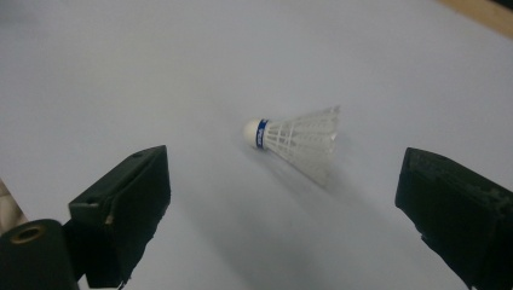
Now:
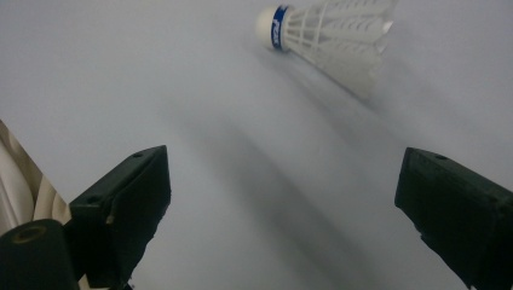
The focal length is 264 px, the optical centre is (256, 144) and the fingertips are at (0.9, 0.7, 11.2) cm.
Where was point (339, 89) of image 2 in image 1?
[304, 177]
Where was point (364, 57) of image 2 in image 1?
[321, 158]
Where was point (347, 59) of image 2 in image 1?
[310, 159]
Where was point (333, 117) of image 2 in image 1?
[301, 198]
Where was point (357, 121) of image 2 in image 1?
[318, 201]
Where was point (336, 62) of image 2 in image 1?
[303, 159]
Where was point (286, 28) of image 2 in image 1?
[266, 134]
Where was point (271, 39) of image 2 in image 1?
[256, 141]
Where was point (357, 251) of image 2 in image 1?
out of view
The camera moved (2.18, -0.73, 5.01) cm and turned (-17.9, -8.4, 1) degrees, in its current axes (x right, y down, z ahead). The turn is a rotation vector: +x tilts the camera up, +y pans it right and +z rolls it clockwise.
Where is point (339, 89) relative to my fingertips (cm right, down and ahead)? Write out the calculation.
Same point in image 1: (304, 177)
Lens distortion: small
With the camera's turn undone = (304, 177) rotated by (17.9, 8.4, -1) degrees = (346, 92)
Shift in x = 346 - 339 = 7 px, too small to triangulate
Estimated depth: about 17.0 cm
Right of the camera = (x - centre x) * depth / focal length = (339 - 256) * 17.0 / 264 = 5.3 cm
Down from the camera = (y - centre y) * depth / focal length = (89 - 144) * 17.0 / 264 = -3.5 cm
Offset = (right, down, depth) - fingertips = (5.3, -3.5, 17.0) - (0.9, 0.7, 11.2) = (4.4, -4.2, 5.8) cm
Between the fingers? no
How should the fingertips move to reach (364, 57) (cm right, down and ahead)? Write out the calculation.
Same point in image 1: (321, 158)
Lens distortion: small
With the camera's turn undone = (321, 158) rotated by (17.9, 8.4, -1) degrees = (367, 71)
Shift in y = 71 - 57 = 14 px
Pixels from centre = 71 - 144 = -73 px
Depth = (focal length * move down - pixels from centre * move ahead) / shift = (264 * (-0.73) - (-73) * 5.01) / 14 = (-192.72 - (-365.73)) / 14 = 173.01 / 14 = 12.4 cm
Right of the camera = (x - centre x) * depth / focal length = (364 - 256) * 12.4 / 264 = 5.1 cm
Down from the camera = (y - centre y) * depth / focal length = (57 - 144) * 12.4 / 264 = -4.1 cm
Offset = (right, down, depth) - fingertips = (5.1, -4.1, 12.4) - (0.9, 0.7, 11.2) = (4.2, -4.8, 1.2) cm
Between the fingers? no
